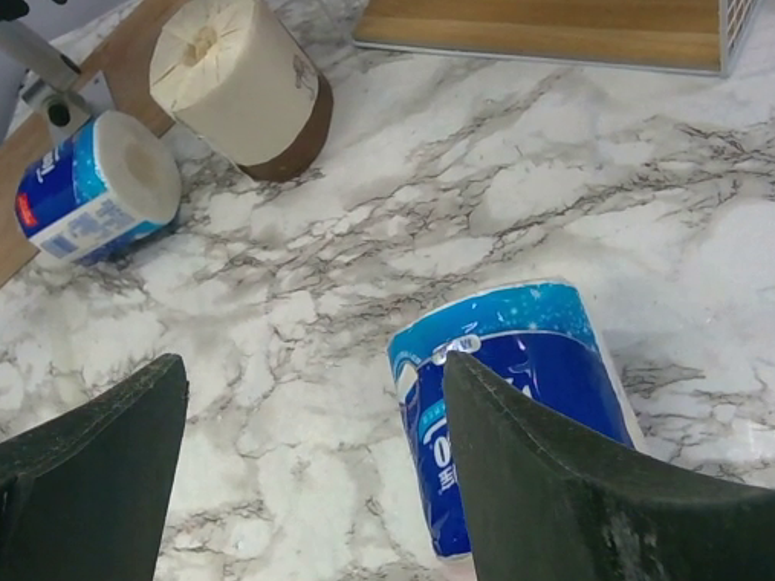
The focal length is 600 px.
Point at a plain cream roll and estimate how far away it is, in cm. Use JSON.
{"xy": [233, 77], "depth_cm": 42.6}
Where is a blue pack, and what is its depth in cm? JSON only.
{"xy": [532, 331], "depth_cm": 26.6}
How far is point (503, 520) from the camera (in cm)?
9.5
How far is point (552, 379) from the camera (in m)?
0.255
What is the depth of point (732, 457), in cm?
29.4
